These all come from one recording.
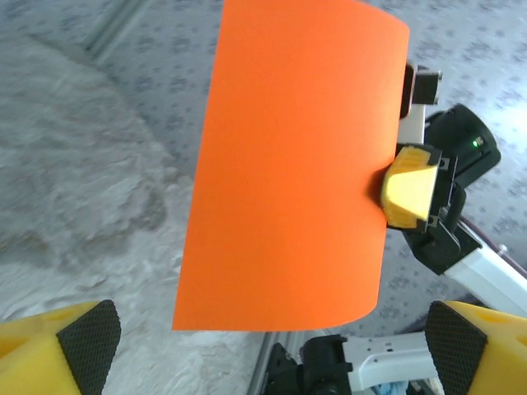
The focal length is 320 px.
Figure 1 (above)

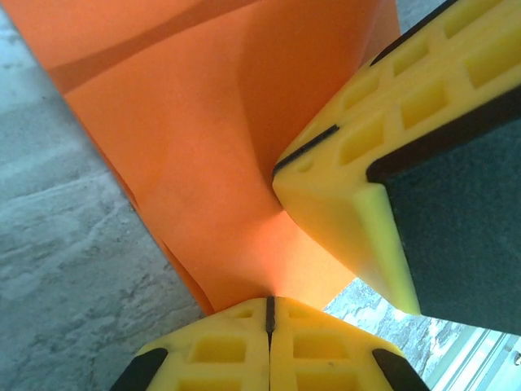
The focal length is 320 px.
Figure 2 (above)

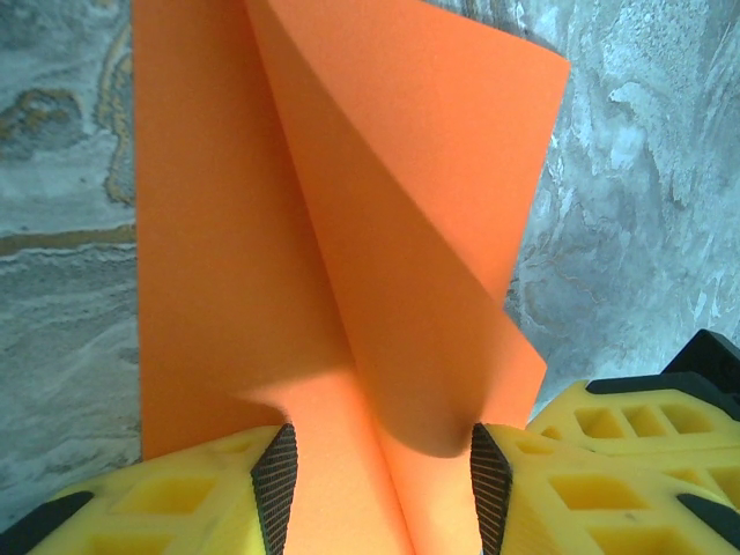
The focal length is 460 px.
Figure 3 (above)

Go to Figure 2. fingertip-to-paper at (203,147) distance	0.05 metres.
